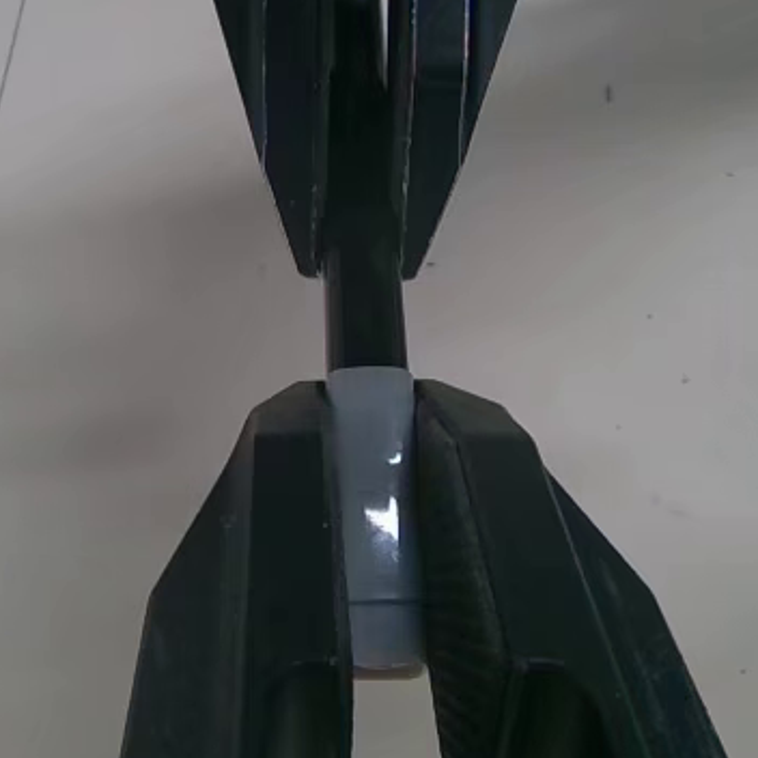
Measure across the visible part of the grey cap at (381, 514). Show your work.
Physical span ≈ 3.2 cm
Edges: (368, 366), (396, 675)
Span in the image = sqrt((396 - 368)^2 + (675 - 366)^2) = 310 px
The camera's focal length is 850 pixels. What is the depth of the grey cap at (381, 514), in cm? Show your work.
Distance = focal length * physical span / span in the image = 850 * 3.2 / 310 = 8.8 cm
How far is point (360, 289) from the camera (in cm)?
10.1
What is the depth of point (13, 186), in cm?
27.4
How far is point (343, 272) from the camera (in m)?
0.103
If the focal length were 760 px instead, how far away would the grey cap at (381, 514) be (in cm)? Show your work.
Distance = focal length * physical span / span in the image = 760 * 3.2 / 310 = 7.8 cm
